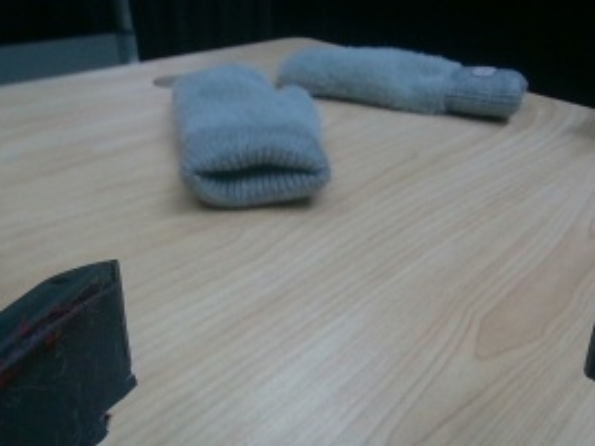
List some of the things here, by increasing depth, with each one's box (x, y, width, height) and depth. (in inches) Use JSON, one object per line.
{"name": "gray knit mitten", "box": [173, 64, 156, 145], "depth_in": 10.2}
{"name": "gray knit mitten", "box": [278, 47, 250, 73], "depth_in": 16.5}

